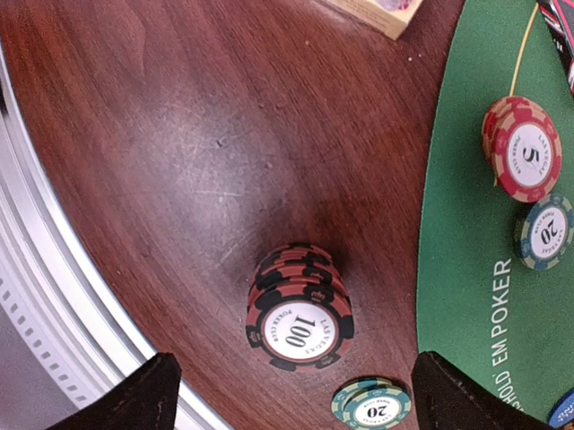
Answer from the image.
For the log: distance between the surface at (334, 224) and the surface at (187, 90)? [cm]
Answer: approximately 8.7 centimetres
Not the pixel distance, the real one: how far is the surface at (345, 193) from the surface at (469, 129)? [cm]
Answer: approximately 6.3 centimetres
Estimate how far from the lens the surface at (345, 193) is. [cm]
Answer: approximately 12.6 centimetres
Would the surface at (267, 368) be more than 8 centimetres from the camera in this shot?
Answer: yes
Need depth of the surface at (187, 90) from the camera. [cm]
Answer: approximately 12.2 centimetres
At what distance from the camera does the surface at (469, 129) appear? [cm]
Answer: approximately 11.4 centimetres
